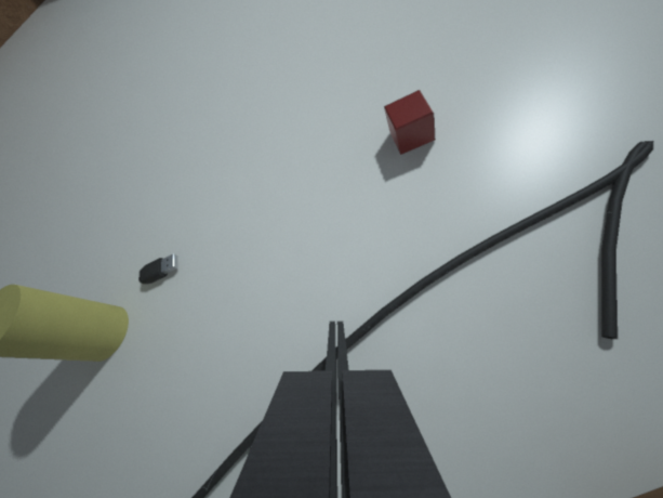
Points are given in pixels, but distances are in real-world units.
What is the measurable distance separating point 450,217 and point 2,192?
601 mm

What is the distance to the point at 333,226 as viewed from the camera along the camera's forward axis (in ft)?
0.62

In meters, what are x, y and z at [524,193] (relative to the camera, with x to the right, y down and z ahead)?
(0.105, -0.030, 0.153)

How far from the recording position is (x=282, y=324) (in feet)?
0.57

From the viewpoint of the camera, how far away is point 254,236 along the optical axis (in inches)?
8.29

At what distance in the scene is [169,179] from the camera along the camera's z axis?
0.28 metres

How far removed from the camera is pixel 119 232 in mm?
274

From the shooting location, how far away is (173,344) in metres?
0.20

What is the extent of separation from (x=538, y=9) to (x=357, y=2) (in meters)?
0.17

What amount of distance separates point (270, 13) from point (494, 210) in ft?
1.18

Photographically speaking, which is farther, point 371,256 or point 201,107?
point 201,107

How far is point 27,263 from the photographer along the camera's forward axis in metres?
0.31

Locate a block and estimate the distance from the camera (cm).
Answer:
[410, 121], 17.0 cm

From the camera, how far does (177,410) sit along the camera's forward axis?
17.7 centimetres

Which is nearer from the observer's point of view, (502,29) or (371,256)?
(371,256)

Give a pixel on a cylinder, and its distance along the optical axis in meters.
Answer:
(53, 326), 0.179 meters

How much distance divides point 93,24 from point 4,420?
75.4 cm

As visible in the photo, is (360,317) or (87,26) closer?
(360,317)

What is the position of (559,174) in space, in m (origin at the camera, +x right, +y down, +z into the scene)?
(0.123, -0.040, 0.150)

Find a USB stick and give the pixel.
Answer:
(157, 269)
